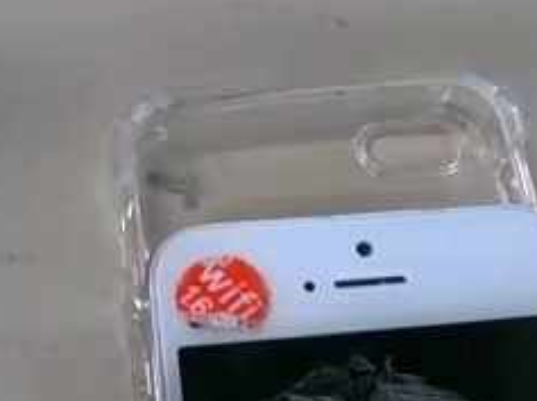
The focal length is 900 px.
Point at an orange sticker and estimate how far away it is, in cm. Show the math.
Position in the image: (211, 291)
Opposite edges: (175, 291), (270, 291)
Size in the image = 270 − 175 = 95 px
Actual size ≈ 1.2 cm
Depth = focal length × actual size / size in the image = 900 × 1.2 / 95 = 11.4 cm
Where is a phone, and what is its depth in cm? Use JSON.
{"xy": [481, 354], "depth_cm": 11.5}
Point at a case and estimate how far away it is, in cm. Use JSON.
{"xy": [322, 161], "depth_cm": 12.9}
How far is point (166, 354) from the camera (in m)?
0.109
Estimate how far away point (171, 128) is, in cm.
12.5
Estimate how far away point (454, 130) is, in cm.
13.2
